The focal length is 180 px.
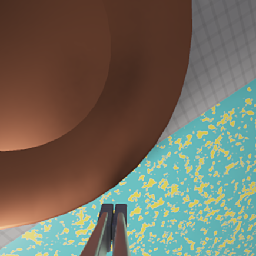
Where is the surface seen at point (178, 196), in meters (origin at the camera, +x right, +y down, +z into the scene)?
(0.054, 0.074, 0.193)

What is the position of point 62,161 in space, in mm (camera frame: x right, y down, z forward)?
(-50, 26, 137)

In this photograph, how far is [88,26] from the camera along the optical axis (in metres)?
0.121

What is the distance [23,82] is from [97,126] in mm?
58

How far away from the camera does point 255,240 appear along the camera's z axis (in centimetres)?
25.5

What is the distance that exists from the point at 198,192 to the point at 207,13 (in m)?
0.171

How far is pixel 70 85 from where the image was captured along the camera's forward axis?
0.128 metres

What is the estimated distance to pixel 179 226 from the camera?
0.675 ft

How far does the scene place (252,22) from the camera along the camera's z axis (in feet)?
0.520

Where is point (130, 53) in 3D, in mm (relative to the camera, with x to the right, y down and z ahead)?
(1, -53, 130)

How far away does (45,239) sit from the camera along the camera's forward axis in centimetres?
16.4

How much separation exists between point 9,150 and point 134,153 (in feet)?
0.302

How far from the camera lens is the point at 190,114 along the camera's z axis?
16.7cm

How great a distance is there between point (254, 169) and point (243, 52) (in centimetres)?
13.4

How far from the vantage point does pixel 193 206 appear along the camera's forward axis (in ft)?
0.667

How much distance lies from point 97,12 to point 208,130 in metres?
0.140

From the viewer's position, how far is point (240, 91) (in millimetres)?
177
